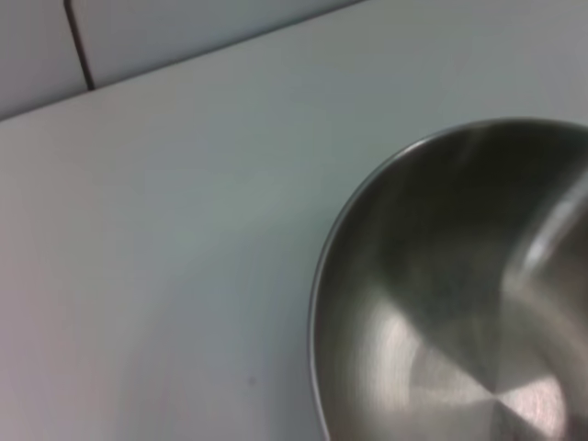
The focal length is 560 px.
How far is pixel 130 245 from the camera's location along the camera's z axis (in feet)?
1.02

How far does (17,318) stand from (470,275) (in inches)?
9.30

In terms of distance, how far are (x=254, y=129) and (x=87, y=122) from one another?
10.2cm

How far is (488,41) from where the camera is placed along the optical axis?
40.8 centimetres

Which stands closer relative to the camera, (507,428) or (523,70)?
(507,428)

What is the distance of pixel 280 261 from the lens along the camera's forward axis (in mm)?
313

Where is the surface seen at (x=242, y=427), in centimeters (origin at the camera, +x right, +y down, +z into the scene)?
(-2.2, 9.9, 27.1)

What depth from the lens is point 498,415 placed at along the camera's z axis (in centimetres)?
27.7

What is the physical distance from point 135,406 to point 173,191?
4.75 inches

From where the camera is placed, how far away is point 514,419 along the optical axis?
0.28 meters

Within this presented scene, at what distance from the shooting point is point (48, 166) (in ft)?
1.07

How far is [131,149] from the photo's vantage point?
338mm

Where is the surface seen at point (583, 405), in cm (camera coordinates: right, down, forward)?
(14.8, 9.1, 28.1)

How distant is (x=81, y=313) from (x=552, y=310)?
0.803 feet

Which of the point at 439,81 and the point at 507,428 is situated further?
the point at 439,81

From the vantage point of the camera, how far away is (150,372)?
27.9 centimetres

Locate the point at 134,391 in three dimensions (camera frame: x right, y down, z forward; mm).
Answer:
(-75, 82, 275)

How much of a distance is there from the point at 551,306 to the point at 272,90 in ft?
0.69

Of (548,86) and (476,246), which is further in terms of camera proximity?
(548,86)

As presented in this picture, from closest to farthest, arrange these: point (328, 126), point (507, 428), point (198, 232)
point (507, 428) < point (198, 232) < point (328, 126)

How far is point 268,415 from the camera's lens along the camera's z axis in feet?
0.90

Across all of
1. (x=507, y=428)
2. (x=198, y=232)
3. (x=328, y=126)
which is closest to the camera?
(x=507, y=428)

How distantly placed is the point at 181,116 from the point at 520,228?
0.686 feet
